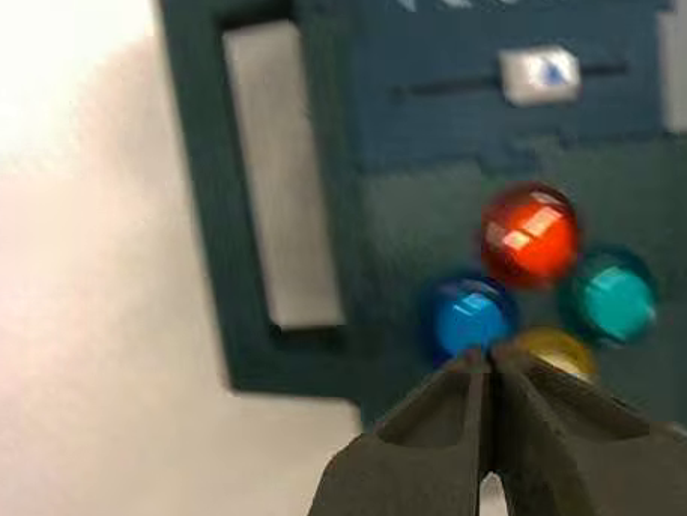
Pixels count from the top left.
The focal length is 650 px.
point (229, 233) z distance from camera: 193 mm
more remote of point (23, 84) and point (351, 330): point (23, 84)
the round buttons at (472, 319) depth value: 189 mm
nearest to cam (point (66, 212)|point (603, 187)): point (603, 187)
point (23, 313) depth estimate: 278 mm
